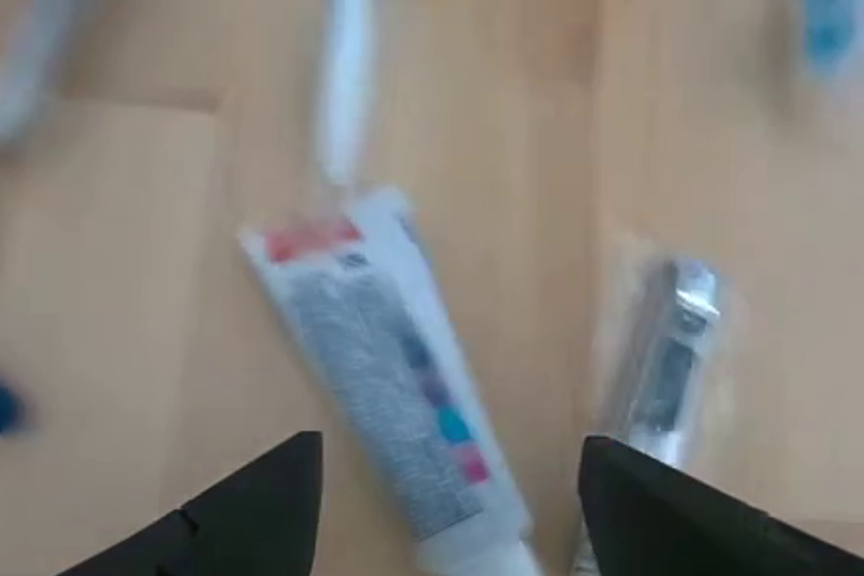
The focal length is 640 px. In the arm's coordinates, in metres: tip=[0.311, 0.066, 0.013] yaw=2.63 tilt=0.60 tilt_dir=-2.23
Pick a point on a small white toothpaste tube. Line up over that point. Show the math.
Small white toothpaste tube: at (392, 433)
Spot straight below the gripper: (451, 462)
Offset right in the picture ≈ -0.011 m
Offset up in the picture ≈ 0.006 m
Picture right, in the arm's axes = (cos(yaw), sin(yaw)) = (cos(2.63), sin(2.63)) = (-0.872, 0.490)
Picture up, in the arm's axes = (-sin(yaw), cos(yaw)) = (-0.490, -0.872)
Move = offset right × picture right + offset up × picture up = -0.011 × (-0.872, 0.490) + 0.006 × (-0.490, -0.872) = (0.007, -0.011) m
Target = tip + move = (0.311, 0.066) + (0.007, -0.011) = (0.318, 0.055) m
Length of the move = √(0.007² + (-0.011)²) = 0.013 m
Lined up already (within 0.02 m)? 0.013 < 0.02, so yes
